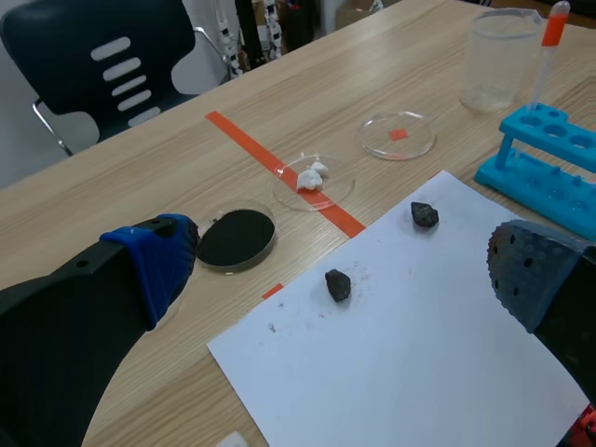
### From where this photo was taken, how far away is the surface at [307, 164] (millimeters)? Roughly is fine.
439 millimetres.

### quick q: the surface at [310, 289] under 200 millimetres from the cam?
No.

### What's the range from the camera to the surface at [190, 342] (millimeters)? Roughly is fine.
306 millimetres.

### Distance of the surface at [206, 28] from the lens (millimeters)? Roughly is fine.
1841 millimetres.

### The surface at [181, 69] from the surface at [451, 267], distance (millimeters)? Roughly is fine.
1939 millimetres.

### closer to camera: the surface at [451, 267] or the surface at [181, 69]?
The surface at [451, 267].

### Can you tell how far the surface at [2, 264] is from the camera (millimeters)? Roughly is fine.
395 millimetres.

